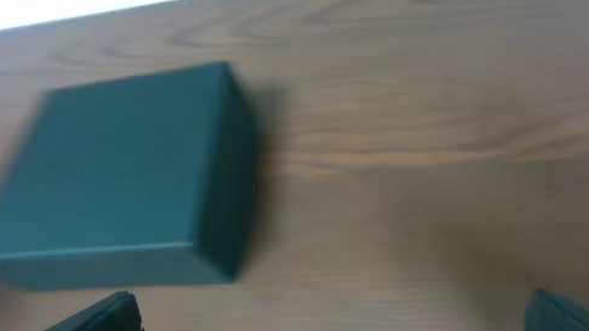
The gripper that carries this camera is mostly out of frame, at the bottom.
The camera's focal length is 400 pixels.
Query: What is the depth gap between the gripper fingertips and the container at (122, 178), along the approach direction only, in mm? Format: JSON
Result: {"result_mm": 207}
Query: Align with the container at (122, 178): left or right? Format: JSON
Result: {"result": "left"}
